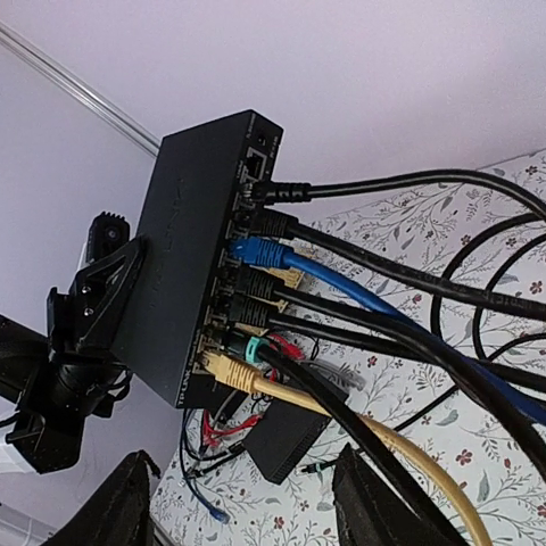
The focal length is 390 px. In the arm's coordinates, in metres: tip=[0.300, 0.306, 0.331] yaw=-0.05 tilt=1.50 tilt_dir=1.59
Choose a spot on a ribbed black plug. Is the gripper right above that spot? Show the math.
Ribbed black plug: at (270, 222)
Where the gripper would land: below the image
Offset right in the image ≈ 0.027 m
Offset up in the image ≈ 0.109 m
Image right, in the arm's axes = (cos(yaw), sin(yaw)) = (cos(-0.05), sin(-0.05)) = (0.999, -0.050)
Image up, in the arm's axes = (-sin(yaw), cos(yaw)) = (0.050, 0.999)
Move = offset right * image right + offset up * image up = 0.027 * (0.999, -0.050) + 0.109 * (0.050, 0.999) = (0.032, 0.108) m
Target = tip + move = (0.300, 0.306) + (0.032, 0.108) = (0.332, 0.414) m
Length of the move = sqrt(0.032^2 + 0.108^2) = 0.113 m
Lined up (within 0.02 m)? 0.113 >= 0.02, so no
